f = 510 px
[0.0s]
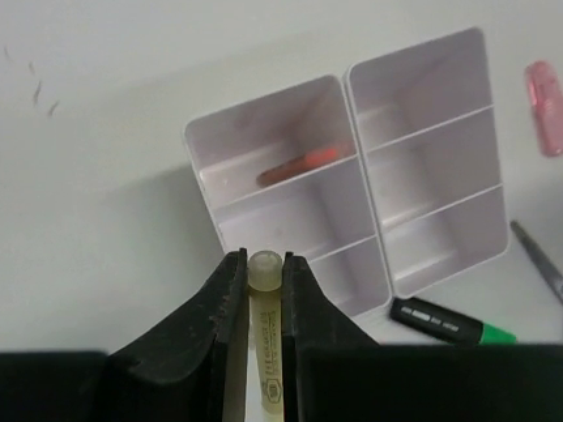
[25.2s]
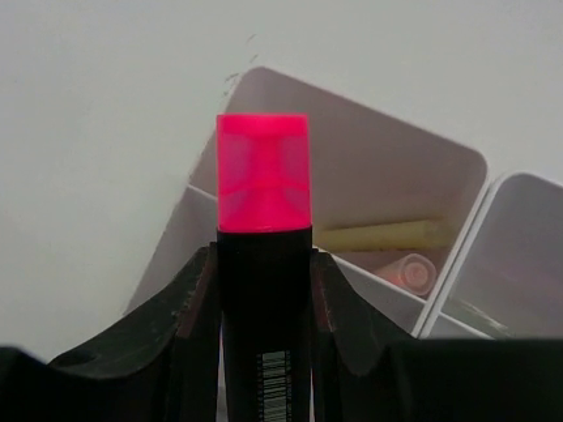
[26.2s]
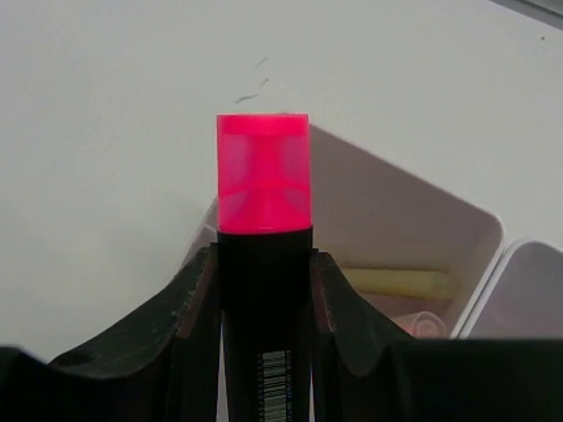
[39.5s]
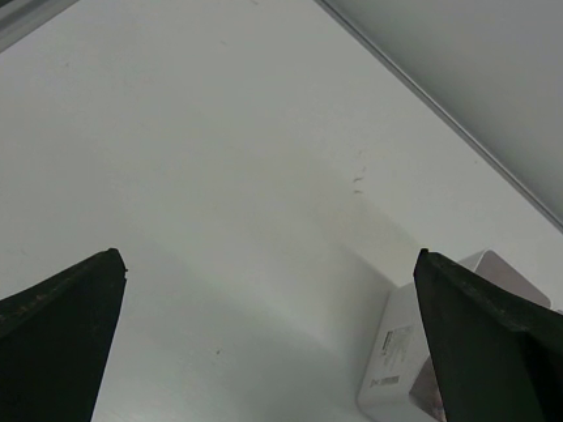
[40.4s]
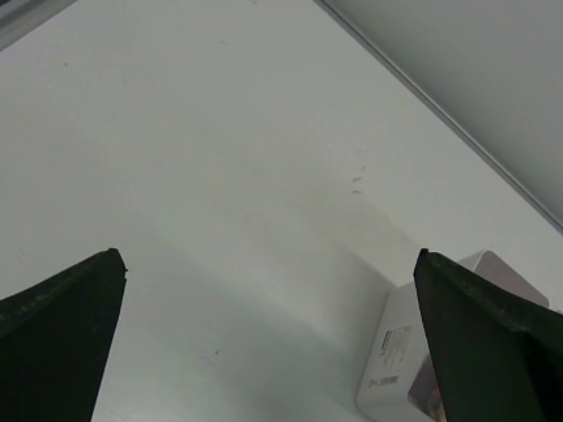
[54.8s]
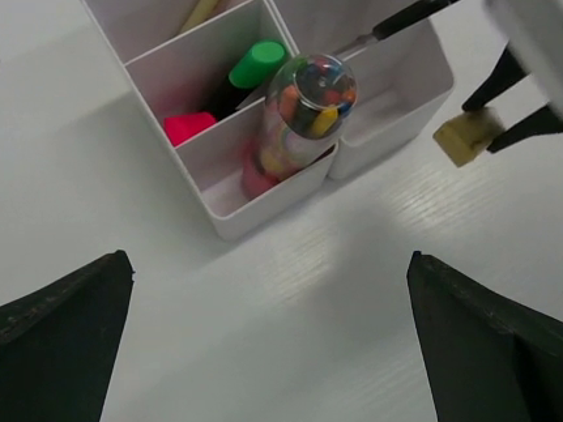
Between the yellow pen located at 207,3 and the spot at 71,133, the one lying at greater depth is the spot at 71,133.
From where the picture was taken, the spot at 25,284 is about 0.365 meters away.
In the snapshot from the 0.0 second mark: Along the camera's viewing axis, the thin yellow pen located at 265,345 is 0.172 meters out.
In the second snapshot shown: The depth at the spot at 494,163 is 0.320 meters.
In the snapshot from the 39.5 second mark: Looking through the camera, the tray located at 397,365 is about 0.465 meters away.
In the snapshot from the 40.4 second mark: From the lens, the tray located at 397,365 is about 0.464 meters away.
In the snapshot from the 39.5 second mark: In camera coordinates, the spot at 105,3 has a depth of 0.520 meters.
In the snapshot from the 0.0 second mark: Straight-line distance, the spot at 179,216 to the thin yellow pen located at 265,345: 0.242 meters.
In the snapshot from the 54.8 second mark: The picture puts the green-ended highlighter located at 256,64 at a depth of 0.305 meters.
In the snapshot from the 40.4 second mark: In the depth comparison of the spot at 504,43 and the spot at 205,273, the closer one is the spot at 205,273.
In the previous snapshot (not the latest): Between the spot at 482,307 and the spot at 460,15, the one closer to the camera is the spot at 482,307.
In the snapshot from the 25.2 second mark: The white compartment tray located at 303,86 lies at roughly 0.180 meters from the camera.
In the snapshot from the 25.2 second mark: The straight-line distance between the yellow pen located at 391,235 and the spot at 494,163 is 0.149 meters.
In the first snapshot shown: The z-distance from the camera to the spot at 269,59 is 0.421 meters.
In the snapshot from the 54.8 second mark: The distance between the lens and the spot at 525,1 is 0.103 meters.
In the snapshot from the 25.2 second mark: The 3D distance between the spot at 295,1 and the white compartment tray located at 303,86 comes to 0.259 meters.
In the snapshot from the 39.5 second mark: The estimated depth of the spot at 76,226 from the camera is 0.418 meters.
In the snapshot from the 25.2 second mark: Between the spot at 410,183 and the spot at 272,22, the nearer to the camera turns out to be the spot at 410,183.
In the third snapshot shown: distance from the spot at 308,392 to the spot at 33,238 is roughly 0.225 meters
